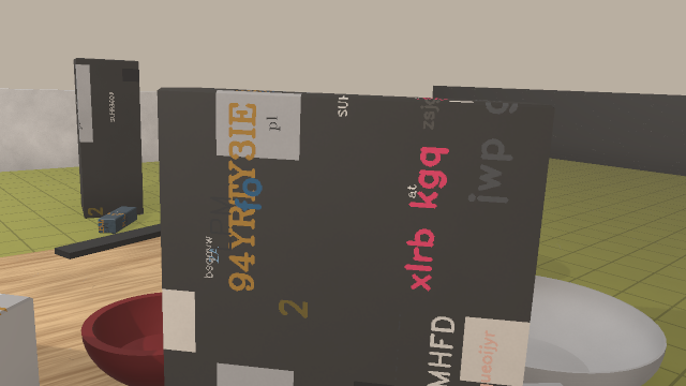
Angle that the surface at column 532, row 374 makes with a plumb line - 4 deg
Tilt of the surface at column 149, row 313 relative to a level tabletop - 68 deg
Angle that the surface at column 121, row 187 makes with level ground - 90 deg
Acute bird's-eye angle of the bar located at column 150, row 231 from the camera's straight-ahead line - 33 deg
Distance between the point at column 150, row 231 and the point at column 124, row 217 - 1.8 inches
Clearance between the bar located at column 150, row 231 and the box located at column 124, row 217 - 0.8 inches
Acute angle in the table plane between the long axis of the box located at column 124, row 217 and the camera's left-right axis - 89 deg
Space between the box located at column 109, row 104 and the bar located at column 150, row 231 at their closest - 2.4 inches
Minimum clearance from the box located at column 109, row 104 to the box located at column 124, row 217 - 0.6 inches
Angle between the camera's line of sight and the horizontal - 11 deg
